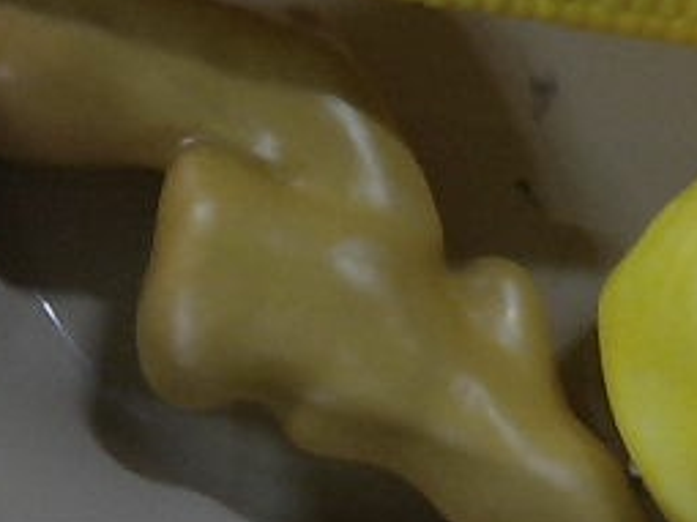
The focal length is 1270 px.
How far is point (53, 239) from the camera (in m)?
0.211
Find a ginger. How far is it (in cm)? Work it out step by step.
Pixel: (304, 293)
Edges: (152, 387), (414, 156)
Size in the image = √((414 − 152)² + (387 − 156)²) = 349 px
True size ≈ 5.1 cm
Distance from the camera = focal length × true size ÷ size in the image = 1270 × 5.1 ÷ 349 = 18.6 cm
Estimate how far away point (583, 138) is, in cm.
22.4
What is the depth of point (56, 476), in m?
0.183
